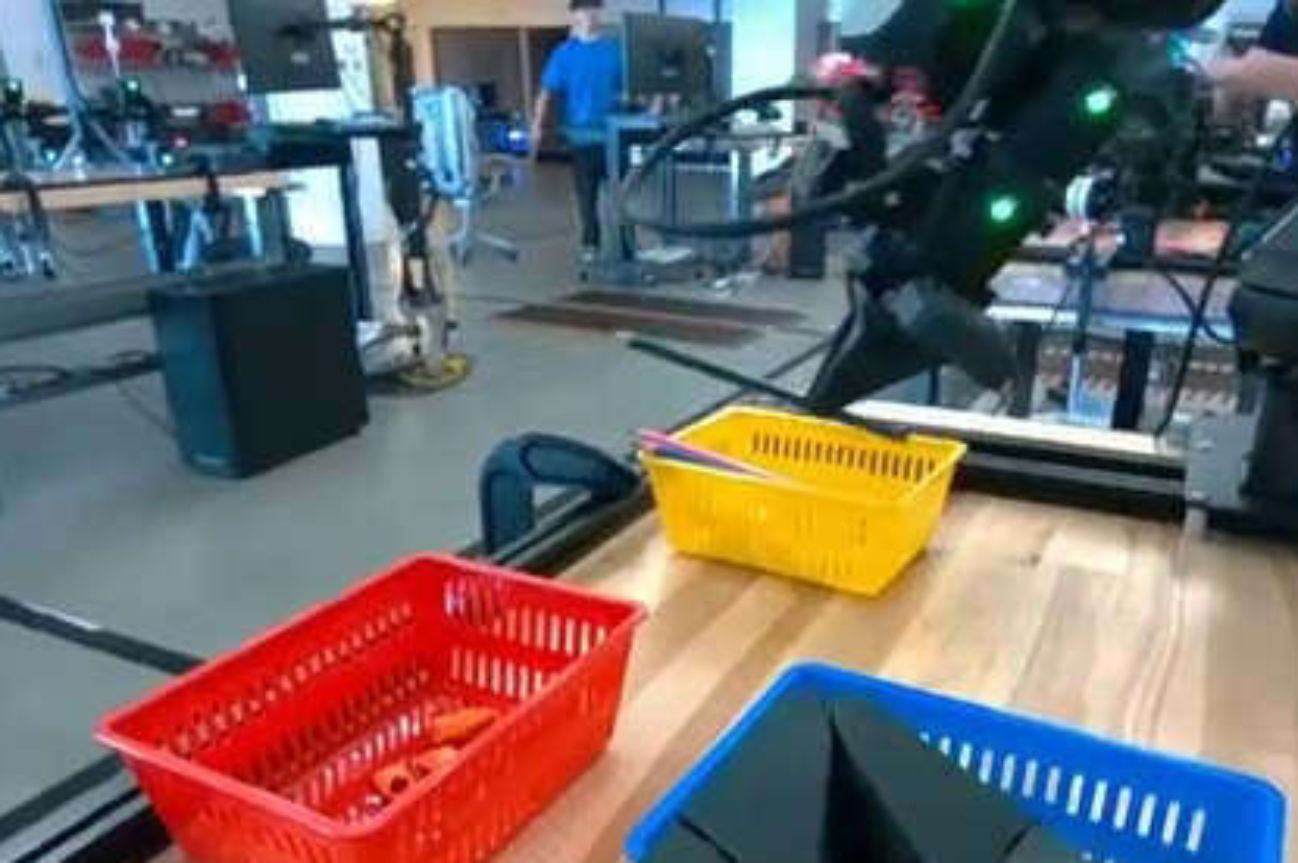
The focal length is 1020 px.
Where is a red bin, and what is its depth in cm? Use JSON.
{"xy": [258, 739], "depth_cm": 35.7}
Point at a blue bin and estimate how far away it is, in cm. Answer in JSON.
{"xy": [1168, 817], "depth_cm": 29.9}
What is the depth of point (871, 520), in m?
0.498
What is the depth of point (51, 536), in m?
2.640
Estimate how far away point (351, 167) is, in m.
3.624
